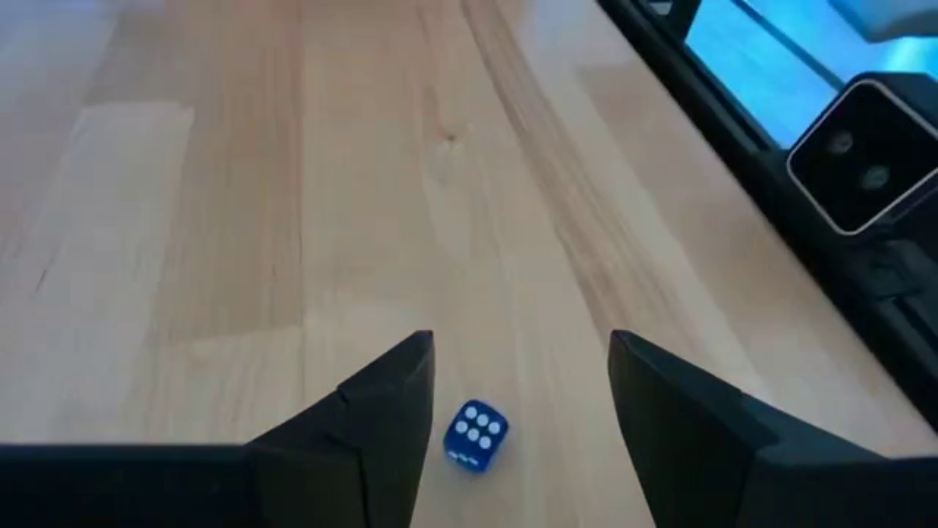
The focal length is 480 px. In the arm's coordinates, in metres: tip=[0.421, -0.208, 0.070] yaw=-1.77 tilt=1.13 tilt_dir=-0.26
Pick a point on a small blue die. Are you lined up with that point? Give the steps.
Small blue die: pixel (477, 431)
Where the gripper would land, going straight down: (497, 412)
Error right in the image ≈ -0.006 m
Error up in the image ≈ -0.006 m
Image right, in the arm's axes = (cos(yaw), sin(yaw)) = (cos(-1.77), sin(-1.77)) = (-0.198, -0.980)
Image up, in the arm's axes = (-sin(yaw), cos(yaw)) = (0.980, -0.198)
Move = error right * image right + error up * image up = -0.006 * (-0.198, -0.980) + (-0.006) * (0.980, -0.198) = (-0.005, 0.007) m
New position = tip + move = (0.421, -0.208) + (-0.005, 0.007) = (0.416, -0.201) m
Distance to move = sqrt((-0.005)^2 + 0.007^2) = 0.009 m
Lined up (within 0.02 m)? 0.009 < 0.02, so yes
